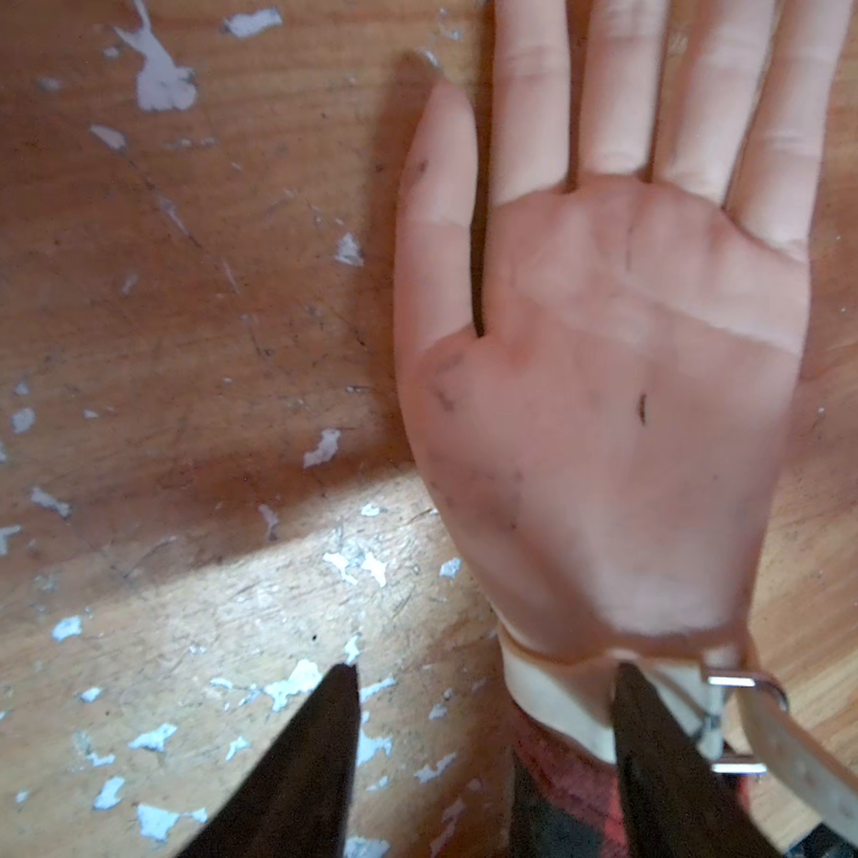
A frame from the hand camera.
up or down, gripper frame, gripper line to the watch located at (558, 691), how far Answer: 1.2 centimeters down
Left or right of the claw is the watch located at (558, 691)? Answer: right
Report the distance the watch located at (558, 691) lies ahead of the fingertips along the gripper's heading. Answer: about 0.8 centimeters
